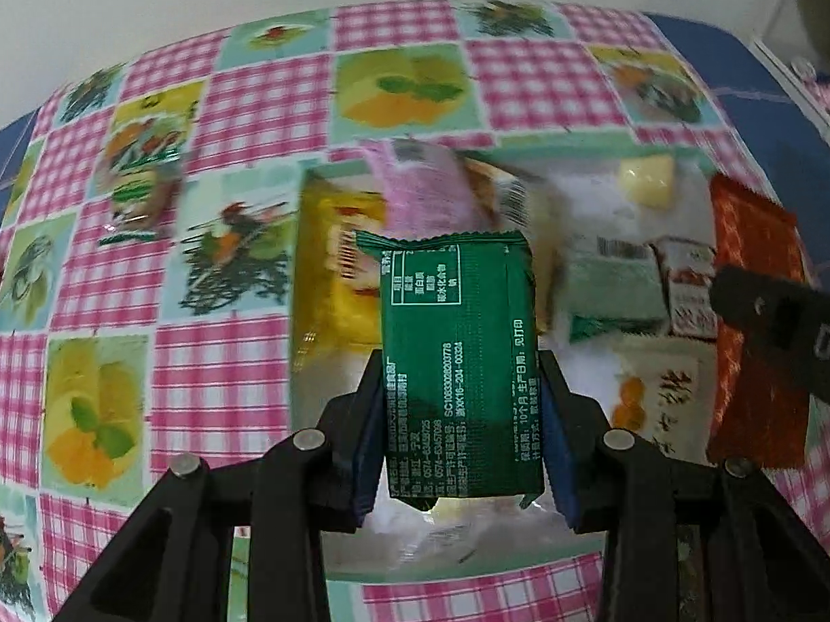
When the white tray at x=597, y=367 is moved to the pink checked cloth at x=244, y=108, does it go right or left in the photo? left
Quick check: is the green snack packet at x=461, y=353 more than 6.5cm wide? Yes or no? no
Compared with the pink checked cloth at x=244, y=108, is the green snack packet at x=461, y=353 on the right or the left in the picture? right
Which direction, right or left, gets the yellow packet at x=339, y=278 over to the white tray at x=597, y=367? right
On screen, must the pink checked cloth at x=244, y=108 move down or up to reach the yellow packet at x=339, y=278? down
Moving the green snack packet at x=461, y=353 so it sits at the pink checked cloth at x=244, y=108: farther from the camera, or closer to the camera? farther
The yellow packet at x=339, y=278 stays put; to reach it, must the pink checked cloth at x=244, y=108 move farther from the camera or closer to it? closer
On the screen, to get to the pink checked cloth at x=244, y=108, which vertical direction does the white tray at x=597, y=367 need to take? up
